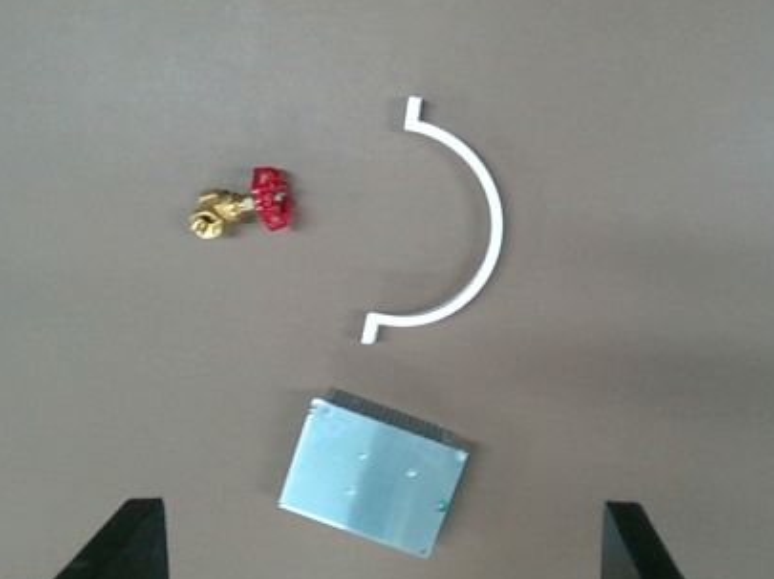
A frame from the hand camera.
the white C-shaped plastic clip depth value	57.6 centimetres.
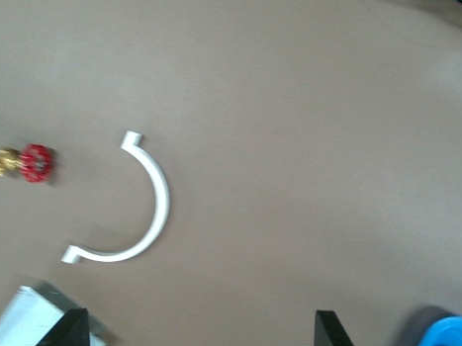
the red handwheel depth value	49.0 centimetres.
